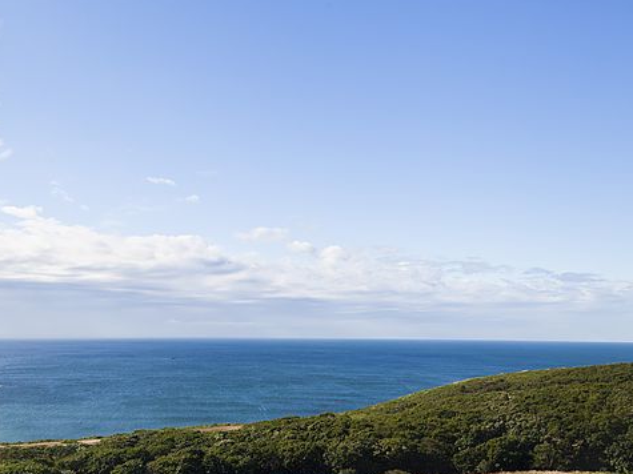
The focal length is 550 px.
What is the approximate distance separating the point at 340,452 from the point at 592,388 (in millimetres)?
33862

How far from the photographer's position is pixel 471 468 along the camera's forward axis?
4995cm

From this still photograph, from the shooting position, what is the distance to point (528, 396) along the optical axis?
2652 inches

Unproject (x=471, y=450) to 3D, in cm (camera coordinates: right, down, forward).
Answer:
(1305, 1923, 5146)

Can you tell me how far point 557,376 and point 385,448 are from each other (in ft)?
133

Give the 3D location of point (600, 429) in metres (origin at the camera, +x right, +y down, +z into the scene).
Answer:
(23.13, 16.57, 51.13)

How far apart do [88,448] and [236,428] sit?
71.1ft

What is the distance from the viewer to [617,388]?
6766cm

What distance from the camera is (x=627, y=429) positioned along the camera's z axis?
51.8m

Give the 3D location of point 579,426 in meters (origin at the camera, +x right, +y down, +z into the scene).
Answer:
(21.93, 16.76, 52.14)

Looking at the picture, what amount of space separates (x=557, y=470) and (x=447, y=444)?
357 inches

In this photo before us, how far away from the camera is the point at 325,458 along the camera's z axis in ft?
166

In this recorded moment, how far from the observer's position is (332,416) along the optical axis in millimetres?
67833

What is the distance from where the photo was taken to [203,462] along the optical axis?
1883 inches

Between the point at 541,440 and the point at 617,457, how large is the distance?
6256 millimetres

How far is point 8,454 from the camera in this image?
2444 inches

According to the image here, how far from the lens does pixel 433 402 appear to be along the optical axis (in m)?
75.5

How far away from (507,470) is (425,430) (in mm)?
8558
